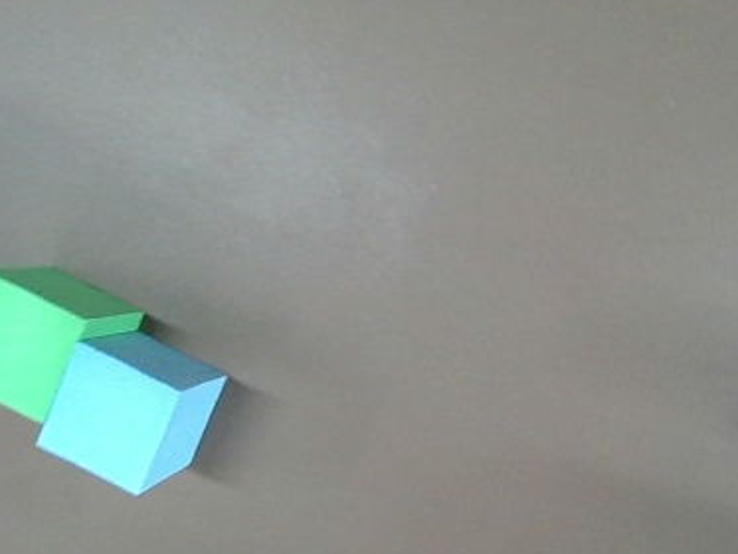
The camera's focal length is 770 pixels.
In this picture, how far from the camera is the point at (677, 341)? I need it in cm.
39.4cm
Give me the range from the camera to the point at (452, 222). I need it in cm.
41.8cm
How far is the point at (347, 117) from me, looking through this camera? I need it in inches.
16.9in
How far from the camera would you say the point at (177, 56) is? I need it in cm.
44.9cm
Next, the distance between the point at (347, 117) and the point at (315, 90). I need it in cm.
2.3cm
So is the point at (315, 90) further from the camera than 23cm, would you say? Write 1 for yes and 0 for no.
1
